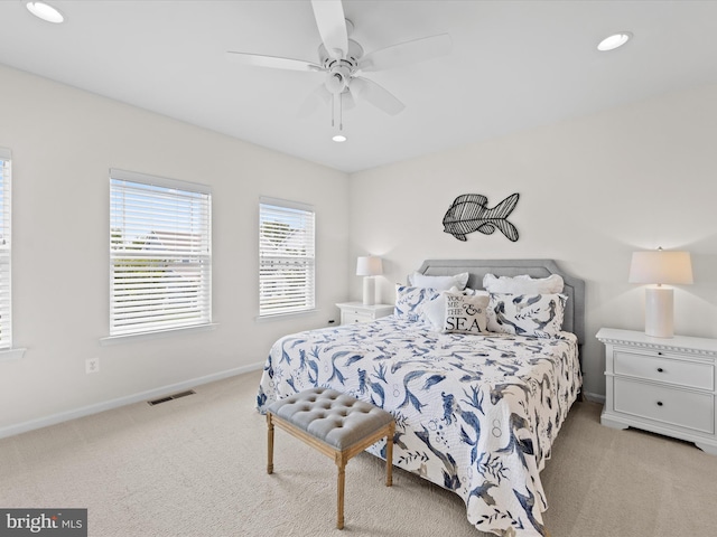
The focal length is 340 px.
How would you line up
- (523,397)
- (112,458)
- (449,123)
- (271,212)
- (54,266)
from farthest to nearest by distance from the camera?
(271,212)
(449,123)
(54,266)
(112,458)
(523,397)

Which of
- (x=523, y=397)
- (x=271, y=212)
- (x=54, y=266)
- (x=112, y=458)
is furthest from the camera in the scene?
(x=271, y=212)

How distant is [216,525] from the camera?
1.63 m

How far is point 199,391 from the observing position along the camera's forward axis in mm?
3301

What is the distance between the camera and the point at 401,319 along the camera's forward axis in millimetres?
3520

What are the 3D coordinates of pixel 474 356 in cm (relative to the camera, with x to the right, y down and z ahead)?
(76, 58, 220)

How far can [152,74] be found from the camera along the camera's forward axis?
2.46 meters

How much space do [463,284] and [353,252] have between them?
6.20 ft

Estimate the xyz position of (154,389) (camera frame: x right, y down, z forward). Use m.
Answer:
(-1.90, 1.13, 3.13)

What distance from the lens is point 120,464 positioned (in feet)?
6.88

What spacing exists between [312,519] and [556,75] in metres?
3.22

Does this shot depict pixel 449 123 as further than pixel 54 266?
Yes

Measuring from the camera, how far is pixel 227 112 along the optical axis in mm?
3053

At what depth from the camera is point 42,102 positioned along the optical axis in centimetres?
251

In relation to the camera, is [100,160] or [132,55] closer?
[132,55]

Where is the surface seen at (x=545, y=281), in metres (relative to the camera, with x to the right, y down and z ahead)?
(1.74, 0.12, 3.13)

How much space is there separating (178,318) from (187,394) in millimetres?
733

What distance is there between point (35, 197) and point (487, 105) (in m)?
3.65

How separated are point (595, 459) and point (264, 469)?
6.90 feet

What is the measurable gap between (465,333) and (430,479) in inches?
50.4

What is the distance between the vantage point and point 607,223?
3.01 metres

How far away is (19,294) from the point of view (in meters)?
2.43

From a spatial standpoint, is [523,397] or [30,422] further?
[30,422]
